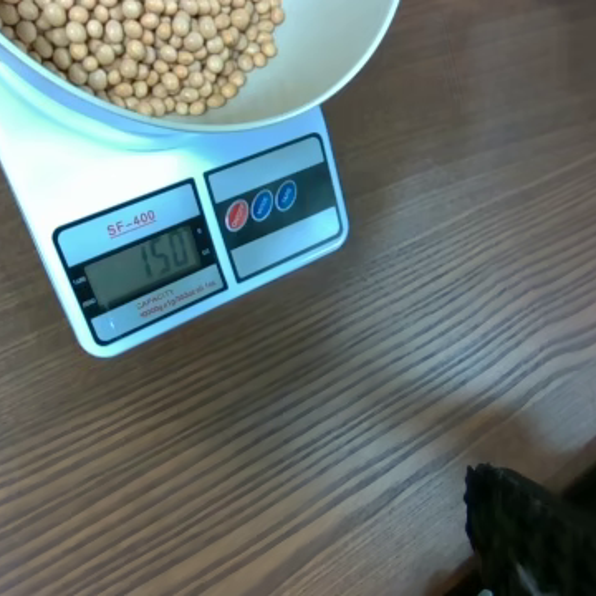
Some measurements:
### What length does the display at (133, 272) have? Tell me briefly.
Maybe 2.0 inches.

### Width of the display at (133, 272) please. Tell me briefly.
Close to 0.8 inches.

